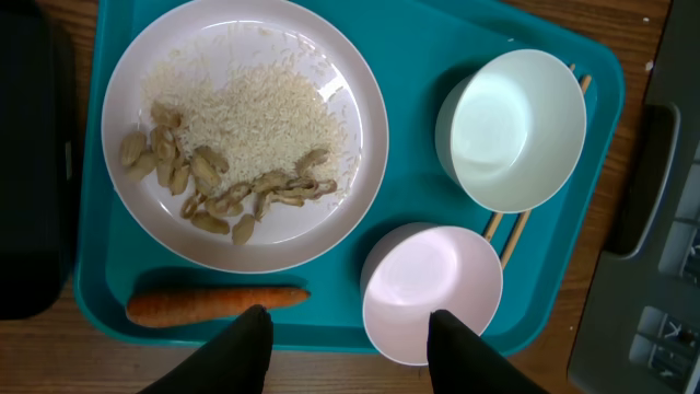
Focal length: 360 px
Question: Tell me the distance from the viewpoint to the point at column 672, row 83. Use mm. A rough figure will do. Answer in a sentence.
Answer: The point at column 672, row 83 sits 325 mm from the camera.

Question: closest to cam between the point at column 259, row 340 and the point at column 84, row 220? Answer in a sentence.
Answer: When the point at column 259, row 340 and the point at column 84, row 220 are compared by distance to the camera, the closer is the point at column 259, row 340.

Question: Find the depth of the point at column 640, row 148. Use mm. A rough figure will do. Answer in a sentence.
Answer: Judging by eye, the point at column 640, row 148 is 358 mm from the camera.

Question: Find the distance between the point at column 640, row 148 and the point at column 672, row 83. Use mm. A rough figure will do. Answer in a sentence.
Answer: Going straight from the point at column 640, row 148 to the point at column 672, row 83 covers 64 mm.

